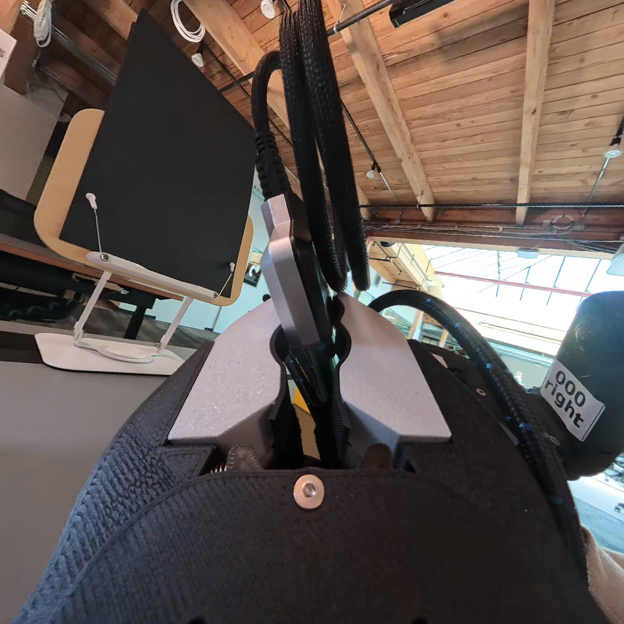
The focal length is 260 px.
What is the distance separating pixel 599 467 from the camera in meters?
0.15

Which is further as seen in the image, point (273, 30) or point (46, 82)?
point (46, 82)

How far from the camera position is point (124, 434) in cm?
6.4

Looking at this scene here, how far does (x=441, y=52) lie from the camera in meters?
2.28

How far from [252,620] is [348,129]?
426.9cm

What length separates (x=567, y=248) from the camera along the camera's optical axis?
342.2 cm

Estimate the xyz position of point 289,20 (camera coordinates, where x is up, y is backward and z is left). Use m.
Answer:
(0.088, -0.079, 0.007)

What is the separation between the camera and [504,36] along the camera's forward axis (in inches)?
79.45

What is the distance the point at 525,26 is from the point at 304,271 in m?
3.19

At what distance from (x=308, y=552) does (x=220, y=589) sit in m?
0.01

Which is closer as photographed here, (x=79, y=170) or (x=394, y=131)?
(x=79, y=170)

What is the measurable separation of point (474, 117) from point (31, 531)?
12.609ft

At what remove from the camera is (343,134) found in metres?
0.08

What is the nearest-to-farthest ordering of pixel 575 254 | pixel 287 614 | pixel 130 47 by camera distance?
pixel 287 614
pixel 130 47
pixel 575 254

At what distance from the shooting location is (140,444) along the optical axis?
0.200ft

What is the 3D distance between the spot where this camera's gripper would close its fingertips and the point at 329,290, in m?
0.03

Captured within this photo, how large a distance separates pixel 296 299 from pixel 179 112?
0.60 meters

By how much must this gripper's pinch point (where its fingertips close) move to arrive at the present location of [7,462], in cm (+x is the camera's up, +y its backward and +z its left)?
(-12.1, -5.1, 22.6)

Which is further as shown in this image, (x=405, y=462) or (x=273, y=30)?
(x=273, y=30)

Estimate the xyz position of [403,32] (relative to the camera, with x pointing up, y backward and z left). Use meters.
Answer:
(2.382, -2.230, -0.779)

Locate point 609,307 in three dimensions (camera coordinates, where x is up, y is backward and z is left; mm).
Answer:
(2, -133, -151)

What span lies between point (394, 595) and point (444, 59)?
11.252 feet

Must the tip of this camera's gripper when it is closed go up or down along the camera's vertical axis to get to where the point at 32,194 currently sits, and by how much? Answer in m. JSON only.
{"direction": "up", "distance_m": 2.224}

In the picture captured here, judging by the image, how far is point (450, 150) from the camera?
127.17 inches

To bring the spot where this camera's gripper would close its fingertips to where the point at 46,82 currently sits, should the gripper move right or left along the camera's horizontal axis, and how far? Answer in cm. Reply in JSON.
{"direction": "left", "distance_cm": 464.7}

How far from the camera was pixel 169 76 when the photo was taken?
1.580 ft

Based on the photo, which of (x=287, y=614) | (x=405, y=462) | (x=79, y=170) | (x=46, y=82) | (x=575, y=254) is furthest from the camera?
(x=46, y=82)
